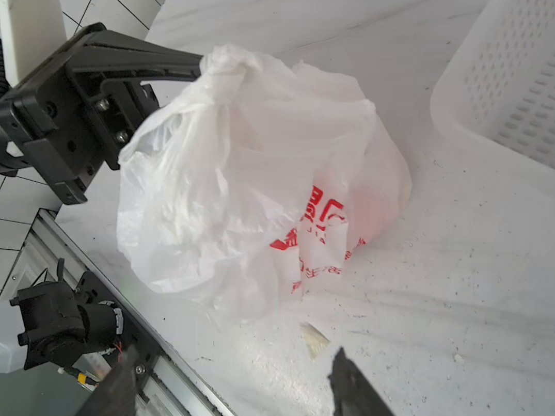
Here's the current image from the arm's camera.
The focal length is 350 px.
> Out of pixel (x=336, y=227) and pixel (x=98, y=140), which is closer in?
pixel (x=98, y=140)
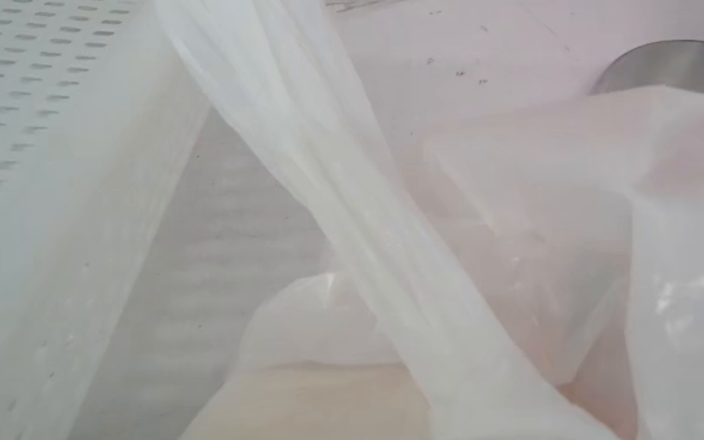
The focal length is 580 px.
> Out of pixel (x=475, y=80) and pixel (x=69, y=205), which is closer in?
pixel (x=69, y=205)
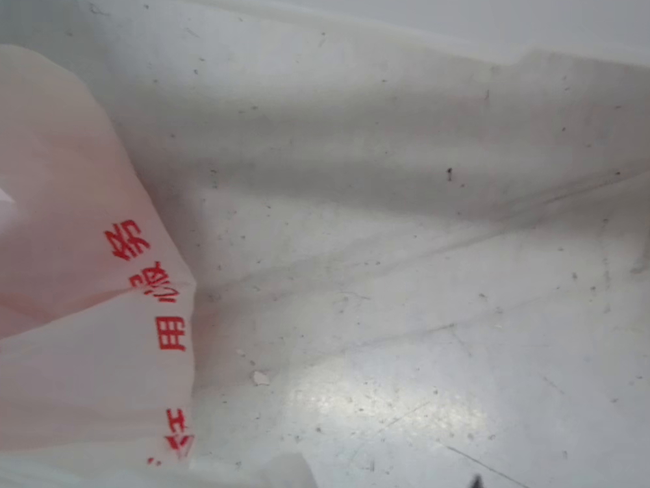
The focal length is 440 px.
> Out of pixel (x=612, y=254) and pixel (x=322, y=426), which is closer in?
pixel (x=612, y=254)
